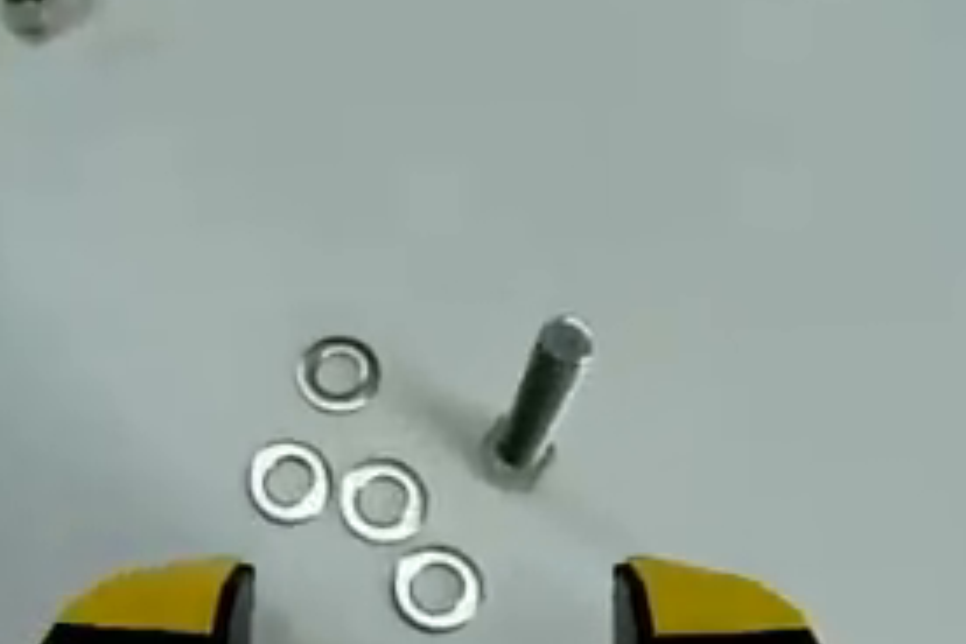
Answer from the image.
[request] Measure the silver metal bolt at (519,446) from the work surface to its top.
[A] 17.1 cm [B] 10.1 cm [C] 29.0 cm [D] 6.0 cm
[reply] D
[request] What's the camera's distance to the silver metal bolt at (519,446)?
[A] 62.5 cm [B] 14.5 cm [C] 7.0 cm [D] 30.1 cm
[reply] B
